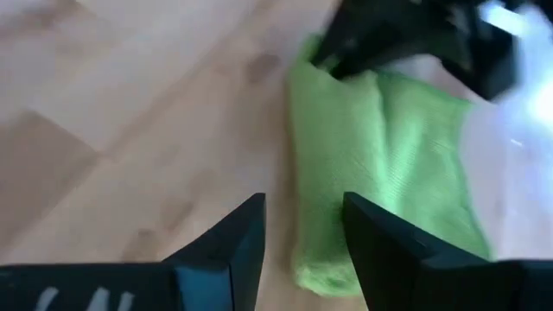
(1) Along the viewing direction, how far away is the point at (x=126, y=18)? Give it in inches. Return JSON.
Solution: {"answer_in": 6.4}
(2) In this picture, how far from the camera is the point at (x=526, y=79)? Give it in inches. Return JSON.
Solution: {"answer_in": 11.6}
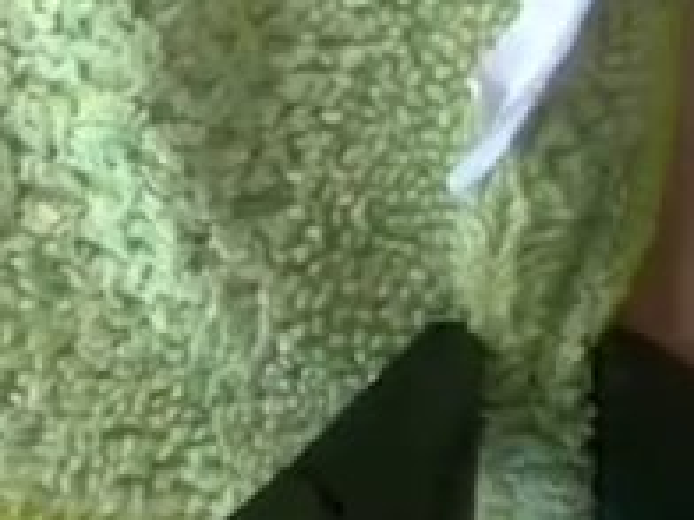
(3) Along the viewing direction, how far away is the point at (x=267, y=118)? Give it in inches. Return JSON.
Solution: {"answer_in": 3.9}
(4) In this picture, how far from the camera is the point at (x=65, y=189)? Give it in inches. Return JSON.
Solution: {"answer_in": 4.0}
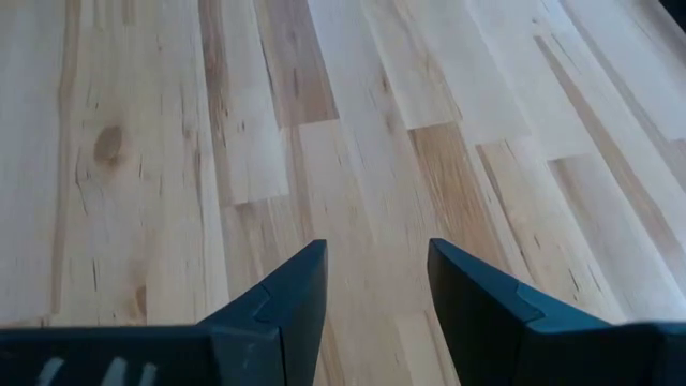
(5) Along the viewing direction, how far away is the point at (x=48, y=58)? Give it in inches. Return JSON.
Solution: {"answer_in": 9.7}
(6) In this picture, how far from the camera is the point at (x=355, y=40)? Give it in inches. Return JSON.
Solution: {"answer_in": 10.8}
